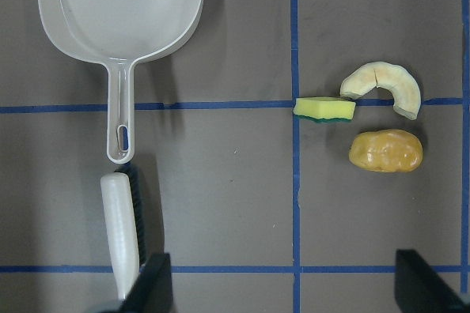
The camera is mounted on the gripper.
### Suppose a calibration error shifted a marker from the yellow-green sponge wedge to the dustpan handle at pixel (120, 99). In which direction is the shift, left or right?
left

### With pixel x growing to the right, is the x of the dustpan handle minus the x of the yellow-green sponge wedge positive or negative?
negative

